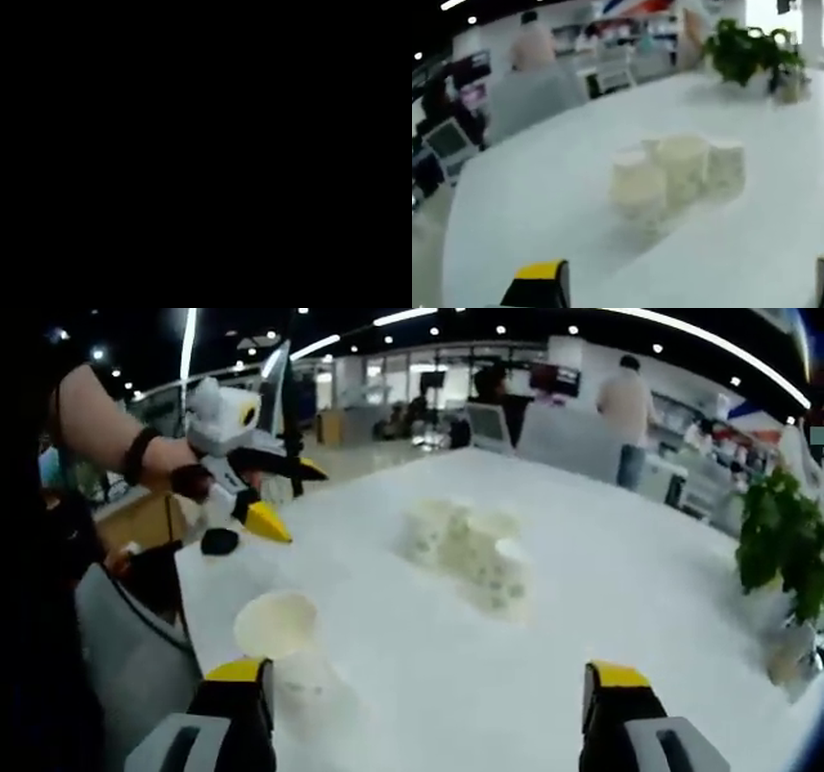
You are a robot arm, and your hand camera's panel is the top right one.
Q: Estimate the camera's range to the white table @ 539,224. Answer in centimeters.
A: 36.7 cm
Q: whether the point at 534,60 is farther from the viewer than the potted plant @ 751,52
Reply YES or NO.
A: YES
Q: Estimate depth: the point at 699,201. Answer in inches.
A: 12.4 in
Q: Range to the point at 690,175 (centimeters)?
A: 29.3 cm
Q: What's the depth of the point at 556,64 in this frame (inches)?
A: 40.3 in
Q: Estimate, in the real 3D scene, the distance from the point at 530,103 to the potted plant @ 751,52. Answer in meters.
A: 0.953 m
